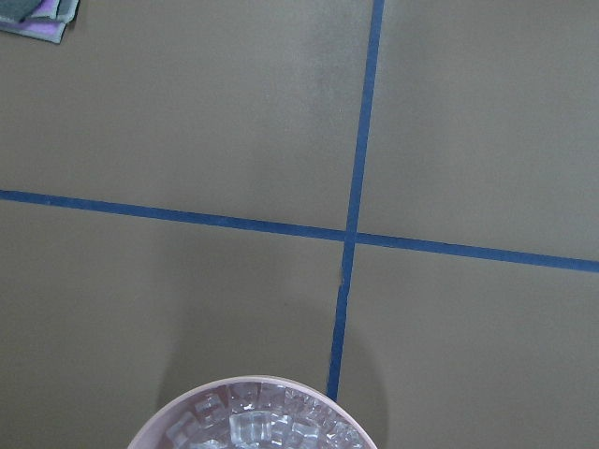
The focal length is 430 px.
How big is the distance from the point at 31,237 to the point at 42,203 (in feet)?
0.110

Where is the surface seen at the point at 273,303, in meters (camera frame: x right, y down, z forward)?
(-0.025, 0.074, 0.397)

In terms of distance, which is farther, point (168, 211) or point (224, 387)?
point (168, 211)

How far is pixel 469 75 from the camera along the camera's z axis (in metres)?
0.410

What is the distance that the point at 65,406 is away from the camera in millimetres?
394

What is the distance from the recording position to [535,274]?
39.0 cm

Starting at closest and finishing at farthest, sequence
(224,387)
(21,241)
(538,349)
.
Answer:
(224,387)
(538,349)
(21,241)

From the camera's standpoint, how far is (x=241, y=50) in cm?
42.2

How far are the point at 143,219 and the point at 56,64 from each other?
18.2 centimetres

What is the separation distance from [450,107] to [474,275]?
15.9 centimetres

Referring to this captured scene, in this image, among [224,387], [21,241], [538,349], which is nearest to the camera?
[224,387]

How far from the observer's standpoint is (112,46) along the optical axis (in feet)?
1.405

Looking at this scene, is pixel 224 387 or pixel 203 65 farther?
pixel 203 65

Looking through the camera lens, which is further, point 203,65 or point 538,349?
point 203,65

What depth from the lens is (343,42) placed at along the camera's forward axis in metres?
0.419

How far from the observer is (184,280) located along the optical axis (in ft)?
1.319

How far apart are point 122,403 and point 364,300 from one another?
23.9cm

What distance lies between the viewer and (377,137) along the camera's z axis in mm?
408

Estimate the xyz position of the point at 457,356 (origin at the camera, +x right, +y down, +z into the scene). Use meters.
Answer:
(0.140, 0.120, 0.387)

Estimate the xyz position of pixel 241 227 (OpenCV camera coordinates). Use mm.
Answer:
(-55, 4, 405)

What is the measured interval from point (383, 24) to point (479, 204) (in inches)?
7.70

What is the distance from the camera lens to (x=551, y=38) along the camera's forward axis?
1.345 feet

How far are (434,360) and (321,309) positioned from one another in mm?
110
